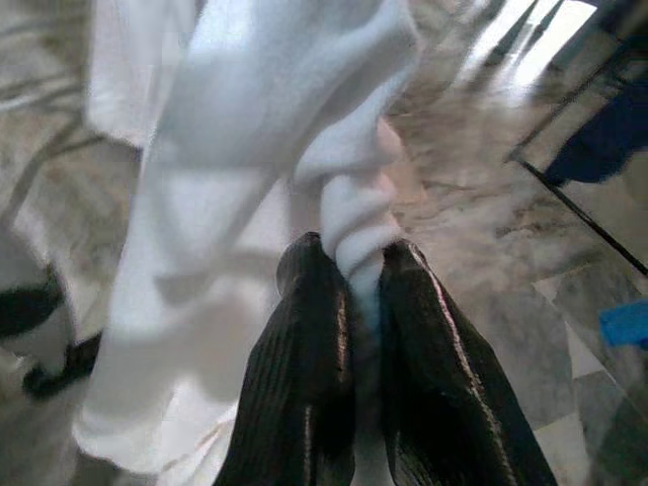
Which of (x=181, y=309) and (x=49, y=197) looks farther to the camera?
(x=49, y=197)

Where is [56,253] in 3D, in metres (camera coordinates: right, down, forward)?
(-0.539, 0.029, 0.819)

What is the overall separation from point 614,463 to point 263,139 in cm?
110.5

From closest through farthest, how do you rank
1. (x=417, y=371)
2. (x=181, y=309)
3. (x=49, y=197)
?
1. (x=417, y=371)
2. (x=181, y=309)
3. (x=49, y=197)

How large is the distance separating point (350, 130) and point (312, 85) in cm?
1.1

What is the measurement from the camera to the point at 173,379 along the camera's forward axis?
0.538 feet

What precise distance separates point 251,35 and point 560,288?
3.783 feet

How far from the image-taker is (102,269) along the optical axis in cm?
82.3

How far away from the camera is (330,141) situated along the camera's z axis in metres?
0.076

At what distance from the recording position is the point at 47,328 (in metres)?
0.522

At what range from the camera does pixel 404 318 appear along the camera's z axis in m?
0.065

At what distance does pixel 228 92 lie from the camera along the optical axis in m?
0.081

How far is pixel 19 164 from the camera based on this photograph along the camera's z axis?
88.5cm

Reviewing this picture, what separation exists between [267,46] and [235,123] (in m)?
0.017

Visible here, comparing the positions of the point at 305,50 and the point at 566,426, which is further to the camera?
the point at 566,426

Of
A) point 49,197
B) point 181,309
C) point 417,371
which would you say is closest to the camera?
point 417,371

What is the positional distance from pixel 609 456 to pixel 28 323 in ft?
3.552

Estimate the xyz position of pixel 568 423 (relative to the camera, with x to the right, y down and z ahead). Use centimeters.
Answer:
(52.4, 39.6, 87.7)

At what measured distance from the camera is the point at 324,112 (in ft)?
0.257

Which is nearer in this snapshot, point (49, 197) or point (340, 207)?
point (340, 207)

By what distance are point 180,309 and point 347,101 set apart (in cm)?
8.9

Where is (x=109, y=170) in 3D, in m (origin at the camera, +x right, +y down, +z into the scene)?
(-0.485, -0.156, 0.923)

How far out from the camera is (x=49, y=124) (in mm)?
944
